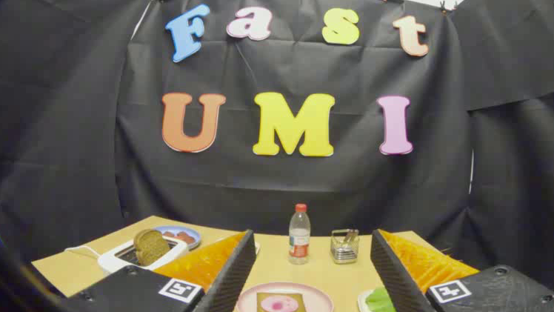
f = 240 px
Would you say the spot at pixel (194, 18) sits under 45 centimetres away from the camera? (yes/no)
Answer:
No
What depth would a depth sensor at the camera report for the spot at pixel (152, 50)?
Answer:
102.0 centimetres
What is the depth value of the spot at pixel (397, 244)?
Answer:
11.6 centimetres
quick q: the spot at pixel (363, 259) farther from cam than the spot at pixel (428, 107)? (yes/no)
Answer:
No
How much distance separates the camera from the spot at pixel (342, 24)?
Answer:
98.3 centimetres
